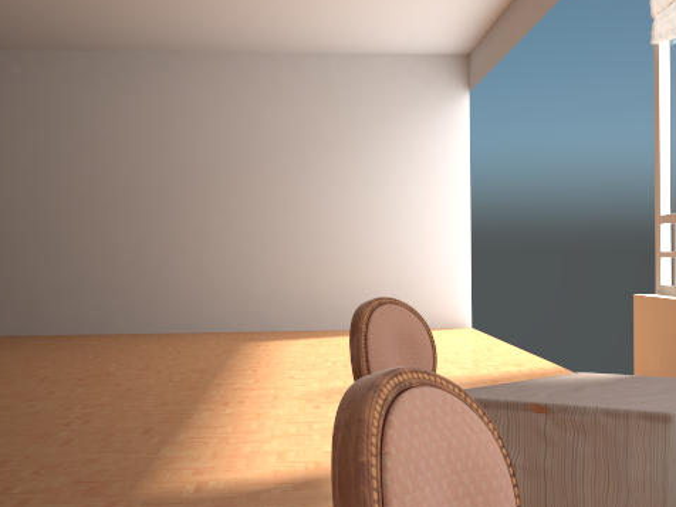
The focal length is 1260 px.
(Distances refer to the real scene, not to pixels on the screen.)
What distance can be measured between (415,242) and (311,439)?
11.1 meters

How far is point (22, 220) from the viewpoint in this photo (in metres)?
18.2

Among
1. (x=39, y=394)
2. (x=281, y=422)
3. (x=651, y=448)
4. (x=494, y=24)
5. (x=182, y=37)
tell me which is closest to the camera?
(x=651, y=448)

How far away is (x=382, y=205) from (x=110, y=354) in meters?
5.39

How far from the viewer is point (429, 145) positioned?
1835 centimetres

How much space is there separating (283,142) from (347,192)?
1.16m

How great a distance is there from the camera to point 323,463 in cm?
651

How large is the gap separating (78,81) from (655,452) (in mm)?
16091

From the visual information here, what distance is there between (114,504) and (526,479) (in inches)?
108

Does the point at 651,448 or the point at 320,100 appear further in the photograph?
the point at 320,100

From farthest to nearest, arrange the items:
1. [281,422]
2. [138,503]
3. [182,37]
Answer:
[182,37], [281,422], [138,503]

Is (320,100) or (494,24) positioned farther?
(320,100)

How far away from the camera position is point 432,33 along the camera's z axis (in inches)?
656

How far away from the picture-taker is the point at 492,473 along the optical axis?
1.58 meters

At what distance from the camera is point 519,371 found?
11.4m

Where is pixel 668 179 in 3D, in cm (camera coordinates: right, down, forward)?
(209, -47, 785)

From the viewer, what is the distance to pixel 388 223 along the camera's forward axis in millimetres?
18339

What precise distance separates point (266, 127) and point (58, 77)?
2.95m

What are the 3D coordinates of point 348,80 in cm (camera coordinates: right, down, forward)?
(17, -250, 1833)

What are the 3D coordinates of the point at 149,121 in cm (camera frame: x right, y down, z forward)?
(-264, -187, 1826)

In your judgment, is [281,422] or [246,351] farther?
[246,351]

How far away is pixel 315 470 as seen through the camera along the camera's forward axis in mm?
6304

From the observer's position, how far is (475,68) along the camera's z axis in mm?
17721
